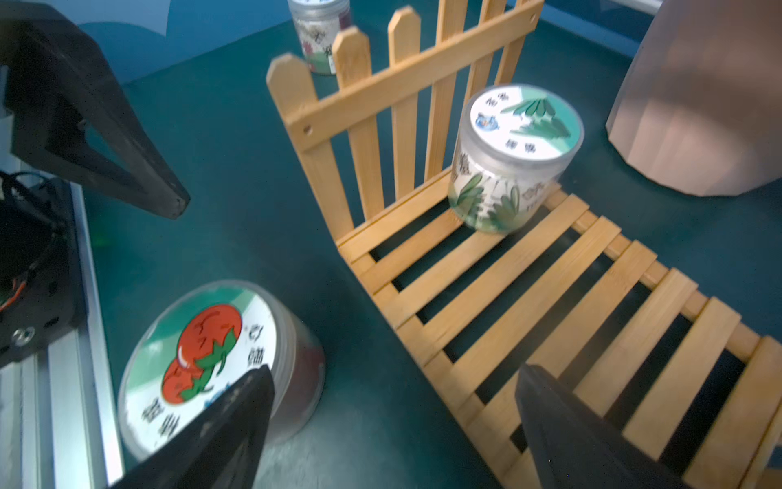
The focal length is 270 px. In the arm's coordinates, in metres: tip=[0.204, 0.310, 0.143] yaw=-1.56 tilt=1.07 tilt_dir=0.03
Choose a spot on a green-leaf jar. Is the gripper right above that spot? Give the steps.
Green-leaf jar: pixel (511, 161)
Spot straight below the gripper: (396, 412)
Error right in the picture ~ 0.079 m
Error up in the picture ~ 0.131 m
Picture right, in the arm's axes = (cos(yaw), sin(yaw)) = (cos(-1.56), sin(-1.56)) = (0.011, -1.000)
Picture up, in the arm's axes = (-sin(yaw), cos(yaw)) = (1.000, 0.011)
Move = error right * picture right + error up * picture up = 0.079 * (0.011, -1.000) + 0.131 * (1.000, 0.011) = (0.132, -0.078) m
New position = tip + move = (0.204, 0.310) + (0.132, -0.078) = (0.336, 0.232) m
Length of the move = sqrt(0.132**2 + (-0.078)**2) = 0.153 m
Lined up (within 0.02 m)? 0.153 >= 0.02, so no
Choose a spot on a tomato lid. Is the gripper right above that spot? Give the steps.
Tomato lid: pixel (199, 360)
Spot straight below the gripper: (396, 412)
Error right in the picture ~ -0.100 m
Error up in the picture ~ 0.015 m
Picture right, in the arm's axes = (cos(yaw), sin(yaw)) = (cos(-1.56), sin(-1.56)) = (0.011, -1.000)
Picture up, in the arm's axes = (-sin(yaw), cos(yaw)) = (1.000, 0.011)
Move = error right * picture right + error up * picture up = -0.100 * (0.011, -1.000) + 0.015 * (1.000, 0.011) = (0.014, 0.100) m
New position = tip + move = (0.204, 0.310) + (0.014, 0.100) = (0.218, 0.410) m
Length of the move = sqrt(0.014**2 + 0.100**2) = 0.101 m
Lined up (within 0.02 m)? 0.101 >= 0.02, so no
